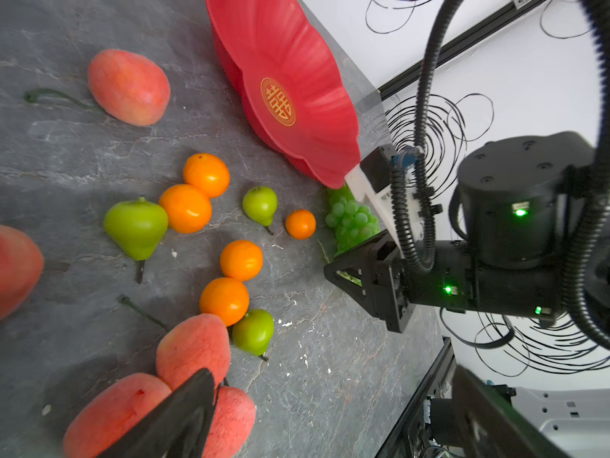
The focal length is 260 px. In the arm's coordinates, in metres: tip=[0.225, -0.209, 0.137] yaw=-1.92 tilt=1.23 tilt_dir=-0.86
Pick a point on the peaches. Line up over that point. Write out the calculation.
Peaches: pixel (192, 349)
Where the gripper would land: (162, 382)
Error right in the image ≈ -0.005 m (measured parallel to the ground, though from here the point appears right of the landing spot)
Error up in the image ≈ 0.015 m
Image right, in the arm's axes = (cos(yaw), sin(yaw)) = (cos(-1.92), sin(-1.92)) = (-0.342, -0.940)
Image up, in the arm's axes = (-sin(yaw), cos(yaw)) = (0.940, -0.342)
Move = error right · image right + error up · image up = -0.005 · (-0.342, -0.940) + 0.015 · (0.940, -0.342) = (0.016, 0.000) m
Goal = tip + move = (0.225, -0.209) + (0.016, 0.000) = (0.241, -0.209) m
Distance to move = √(0.016² + 0.000²) = 0.016 m
Lined up already (within 0.02 m)? 0.016 < 0.02, so yes
